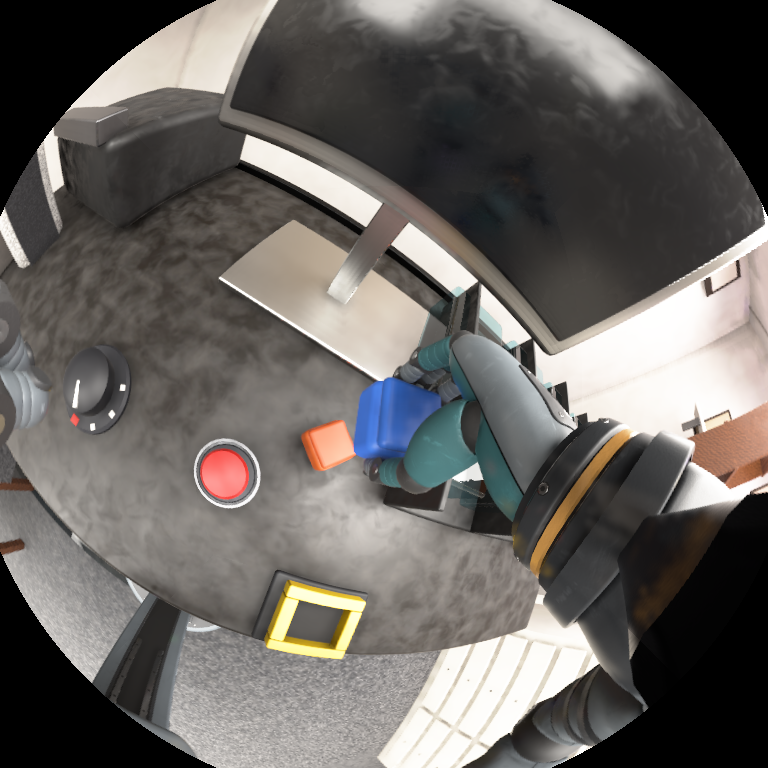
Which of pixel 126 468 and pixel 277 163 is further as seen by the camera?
pixel 277 163

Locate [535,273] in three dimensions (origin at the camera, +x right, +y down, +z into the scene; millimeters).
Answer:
(174, -127, 235)

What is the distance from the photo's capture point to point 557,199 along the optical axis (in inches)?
6.19

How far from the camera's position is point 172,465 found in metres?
0.218

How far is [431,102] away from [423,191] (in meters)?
0.101

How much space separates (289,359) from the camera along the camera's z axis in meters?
0.346

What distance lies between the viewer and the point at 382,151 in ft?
0.584

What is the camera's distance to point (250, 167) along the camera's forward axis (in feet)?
1.304

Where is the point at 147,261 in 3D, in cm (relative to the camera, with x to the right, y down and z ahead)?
(-39.2, -20.3, 25.0)

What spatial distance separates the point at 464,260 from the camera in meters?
0.273

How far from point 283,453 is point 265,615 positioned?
22.6cm

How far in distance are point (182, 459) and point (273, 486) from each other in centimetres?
12.3

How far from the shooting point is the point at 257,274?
341mm

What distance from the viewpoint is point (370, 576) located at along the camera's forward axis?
11.59 inches

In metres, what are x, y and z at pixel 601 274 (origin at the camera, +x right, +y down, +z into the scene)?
(0.248, -0.125, 0.193)

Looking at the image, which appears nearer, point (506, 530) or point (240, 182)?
point (506, 530)

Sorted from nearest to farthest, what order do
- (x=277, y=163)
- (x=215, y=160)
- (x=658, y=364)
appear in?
1. (x=215, y=160)
2. (x=277, y=163)
3. (x=658, y=364)

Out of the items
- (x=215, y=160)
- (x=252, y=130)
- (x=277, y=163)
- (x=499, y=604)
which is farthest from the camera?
(x=277, y=163)

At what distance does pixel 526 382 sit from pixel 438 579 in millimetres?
429

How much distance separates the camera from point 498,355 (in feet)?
0.346

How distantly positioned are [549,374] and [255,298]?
2.633 metres

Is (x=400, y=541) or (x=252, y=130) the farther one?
(x=400, y=541)

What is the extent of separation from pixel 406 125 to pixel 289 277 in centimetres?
29.2
